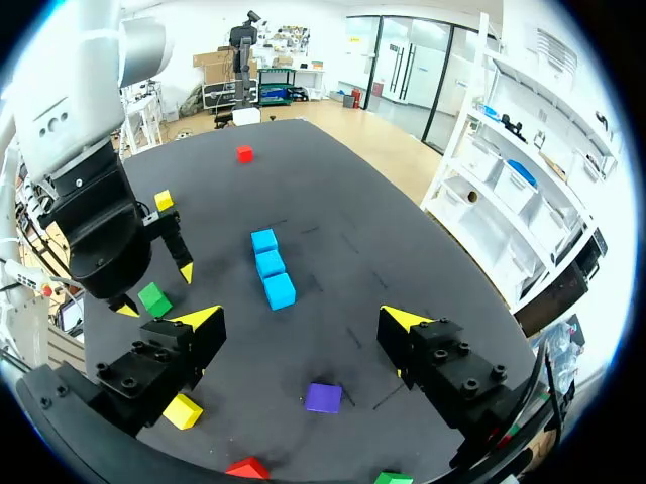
For the small blue cube near (x=279, y=287) to get to the green cube near (x=155, y=303), it must be dragged across the image to the left.
The way the small purple cube near (x=324, y=397) must go, vertically in the frame, to land at the green cube near (x=155, y=303) is up.
to get centred horizontally in the frame, the yellow cube near (x=163, y=199) needs to go right.
Horizontally in the image, the green cube near (x=155, y=303) is, relative to the small purple cube near (x=324, y=397), to the left.
Along the camera's depth axis, the small blue cube near (x=279, y=287) relative to the small purple cube near (x=324, y=397) is farther.
